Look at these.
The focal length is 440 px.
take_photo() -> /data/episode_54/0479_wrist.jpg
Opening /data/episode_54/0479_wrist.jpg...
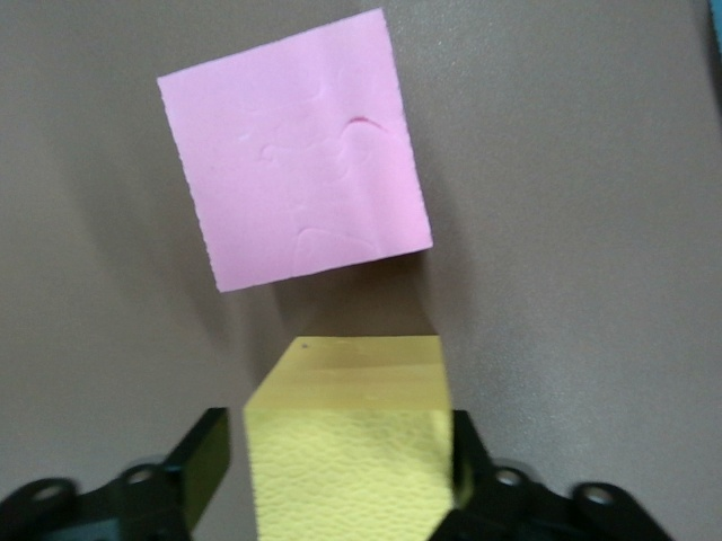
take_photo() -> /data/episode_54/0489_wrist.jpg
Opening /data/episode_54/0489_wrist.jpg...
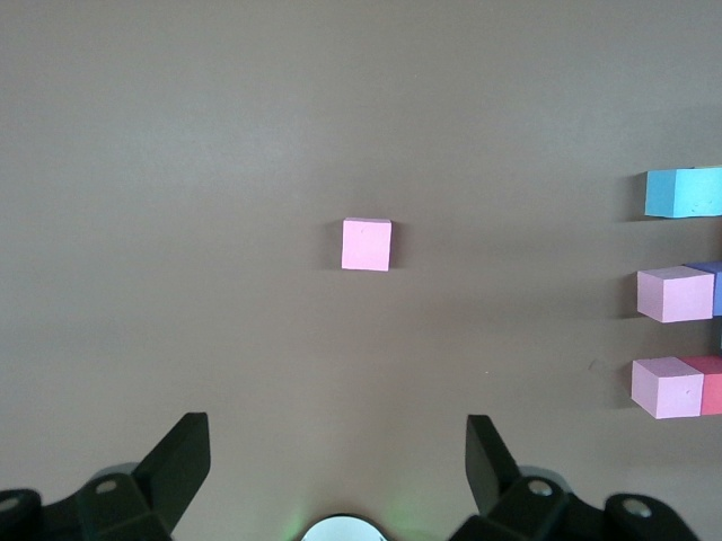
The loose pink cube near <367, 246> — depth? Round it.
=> 56 centimeters
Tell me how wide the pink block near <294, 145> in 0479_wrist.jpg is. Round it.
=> 6 centimeters
